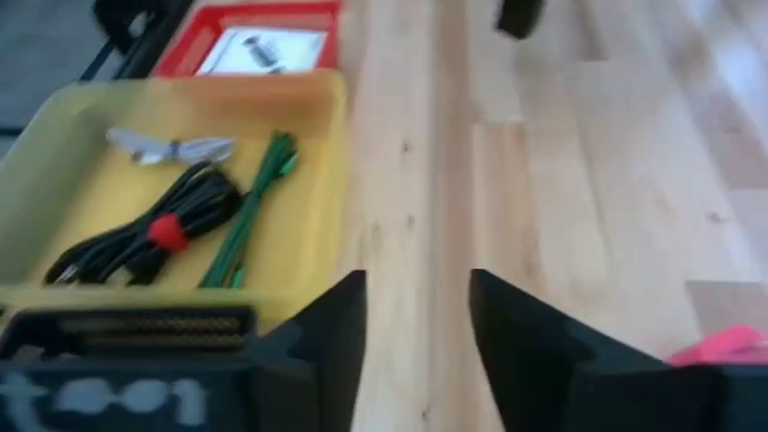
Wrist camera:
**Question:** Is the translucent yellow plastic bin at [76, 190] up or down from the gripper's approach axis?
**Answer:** Down.

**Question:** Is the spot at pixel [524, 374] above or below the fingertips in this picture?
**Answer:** Below.

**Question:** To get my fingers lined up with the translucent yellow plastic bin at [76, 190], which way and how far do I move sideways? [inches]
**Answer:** Left: 11.1 in.

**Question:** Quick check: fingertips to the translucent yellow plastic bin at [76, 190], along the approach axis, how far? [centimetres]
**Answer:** Around 22.6 cm.

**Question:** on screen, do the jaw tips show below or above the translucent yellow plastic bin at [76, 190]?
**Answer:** Below.

